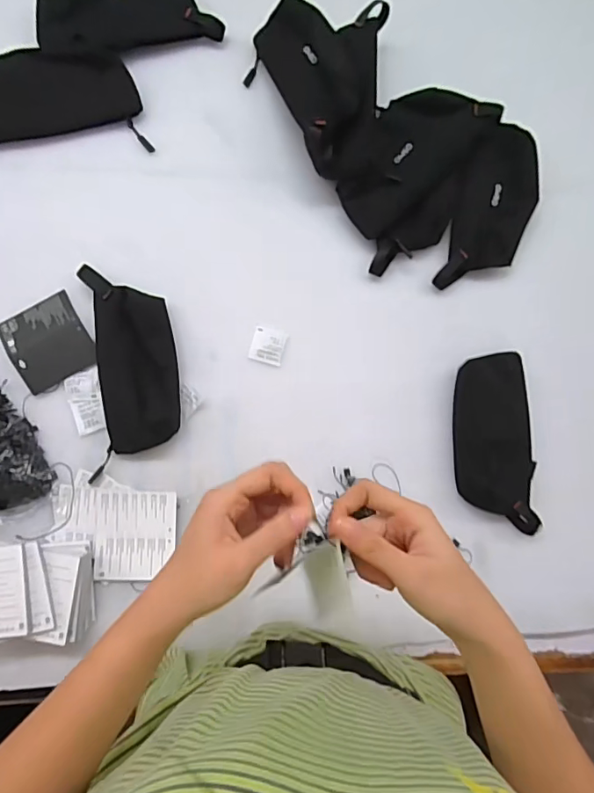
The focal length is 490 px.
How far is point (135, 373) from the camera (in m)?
0.546
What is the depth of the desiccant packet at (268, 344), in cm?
58.4
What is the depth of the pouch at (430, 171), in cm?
58.3
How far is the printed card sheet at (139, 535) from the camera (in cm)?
55.2
